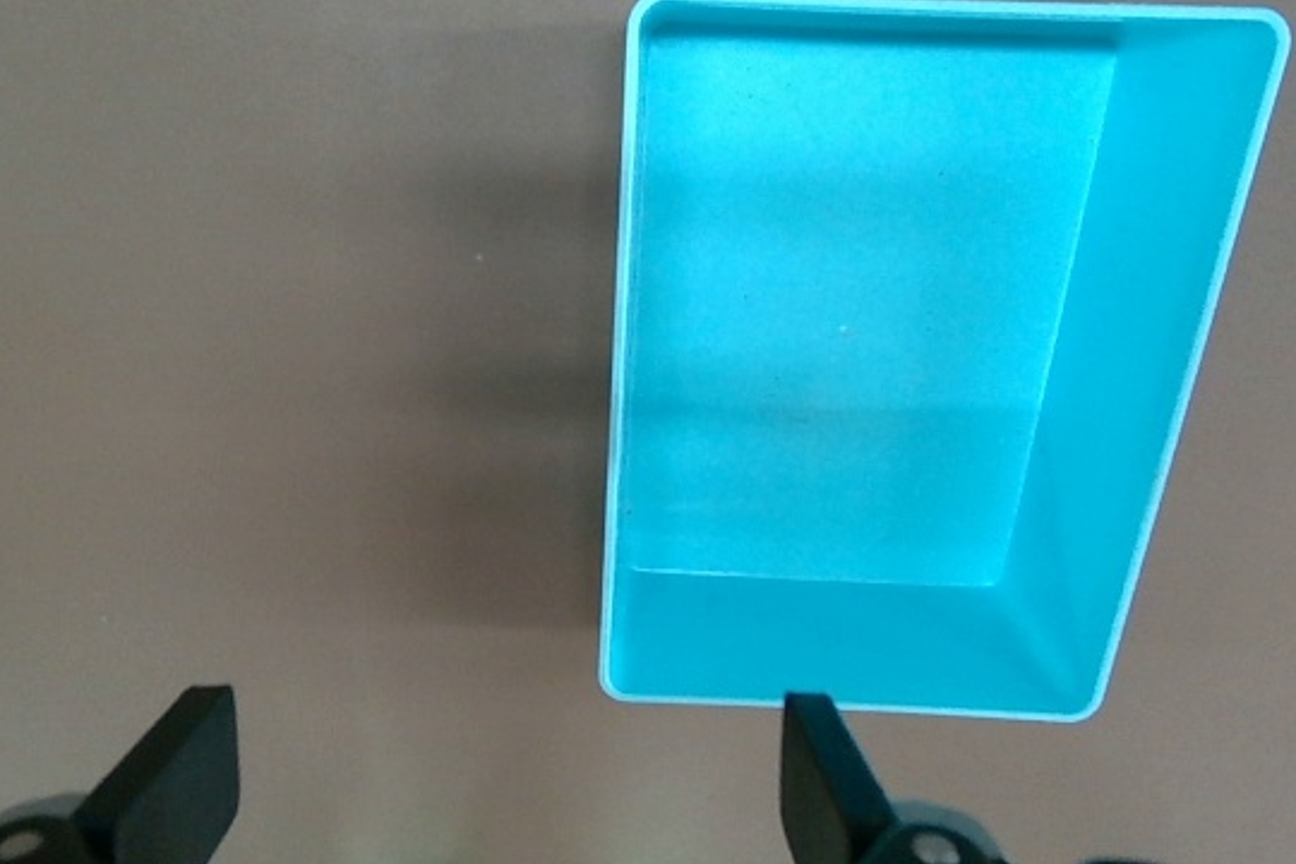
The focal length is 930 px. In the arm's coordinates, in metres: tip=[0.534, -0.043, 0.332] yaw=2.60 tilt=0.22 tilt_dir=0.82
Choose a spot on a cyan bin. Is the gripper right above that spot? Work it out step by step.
Cyan bin: at (1162, 349)
Going straight down, the gripper lands at: (581, 284)
Offset right in the image ≈ 0.250 m
Offset up in the image ≈ -0.008 m
Image right, in the arm's axes = (cos(yaw), sin(yaw)) = (cos(2.60), sin(2.60)) = (-0.857, 0.516)
Image up, in the arm's axes = (-sin(yaw), cos(yaw)) = (-0.516, -0.857)
Move = offset right × image right + offset up × image up = 0.250 × (-0.857, 0.516) + (-0.008) × (-0.516, -0.857) = (-0.210, 0.136) m
Target = tip + move = (0.534, -0.043) + (-0.210, 0.136) = (0.324, 0.093) m
Length of the move = √((-0.210)² + 0.136²) = 0.250 m
Lined up (within 0.02 m)? 0.250 ≥ 0.02, so no
